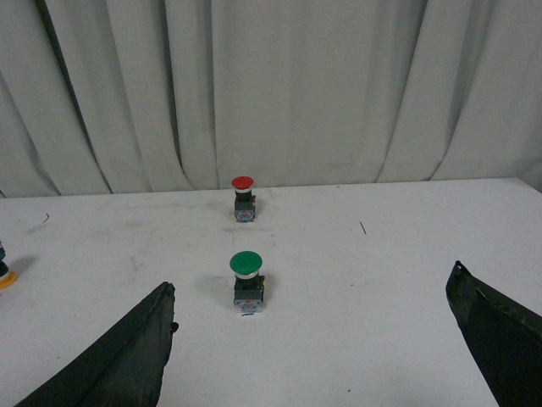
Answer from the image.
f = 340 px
what is distance between the point at (x=213, y=242) and the yellow cap at pixel (x=6, y=280)
[A] 12.3 centimetres
[B] 29.9 centimetres
[C] 19.2 centimetres
[D] 46.6 centimetres
B
Of the two, the yellow cap at pixel (x=6, y=280) and the point at (x=53, y=84), which one is farther back?
[A] the point at (x=53, y=84)
[B] the yellow cap at pixel (x=6, y=280)
A
I'm wondering how far the point at (x=53, y=84) is from the point at (x=176, y=349).
[A] 30.6 centimetres
[B] 48.8 centimetres
B
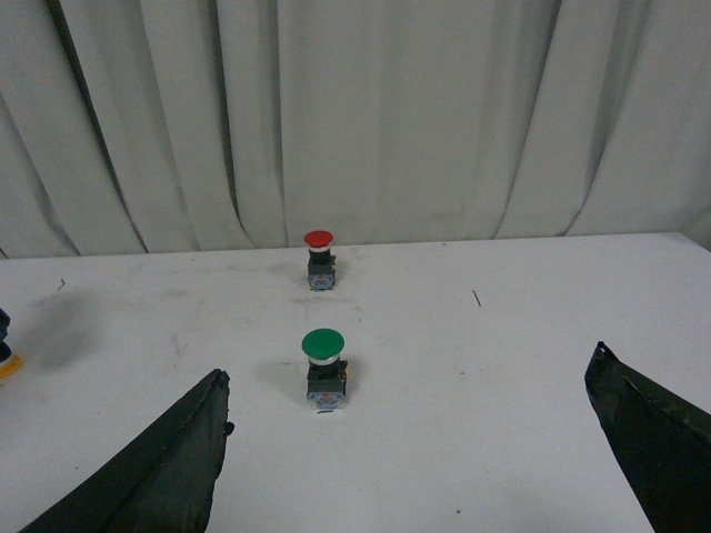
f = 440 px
what is distance between the point at (x=20, y=29) and the yellow cap at pixel (x=6, y=363)
[A] 9.3 centimetres
[B] 38.3 centimetres
[C] 18.8 centimetres
B
Of the two, the point at (x=434, y=311) and the point at (x=160, y=370), which one is farther back?
[A] the point at (x=160, y=370)
[B] the point at (x=434, y=311)
B
I'm wondering how far the point at (x=160, y=370) is from the point at (x=304, y=374).
[A] 24.2 centimetres
[B] 15.9 centimetres
B
